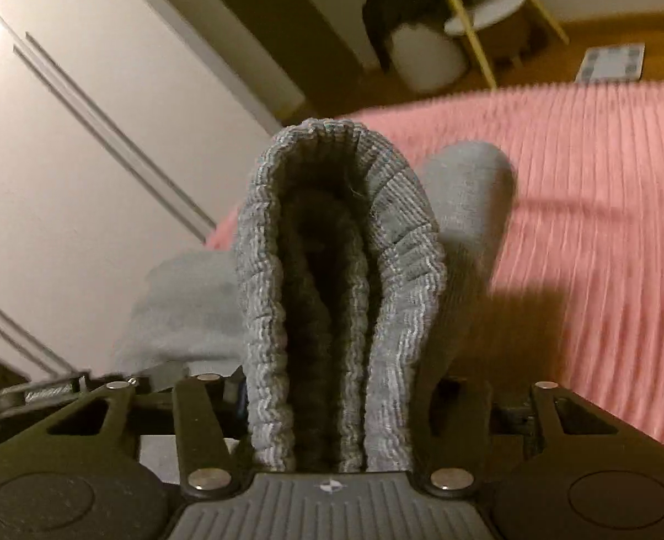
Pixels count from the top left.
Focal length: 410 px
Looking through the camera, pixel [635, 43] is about 1.04 meters away.
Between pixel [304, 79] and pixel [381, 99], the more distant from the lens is pixel [304, 79].
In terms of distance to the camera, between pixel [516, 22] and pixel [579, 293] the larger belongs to pixel [516, 22].
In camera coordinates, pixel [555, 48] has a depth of 1.34 meters.
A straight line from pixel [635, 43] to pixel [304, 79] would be 1.99 meters long.
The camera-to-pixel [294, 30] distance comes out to 2.31 meters.
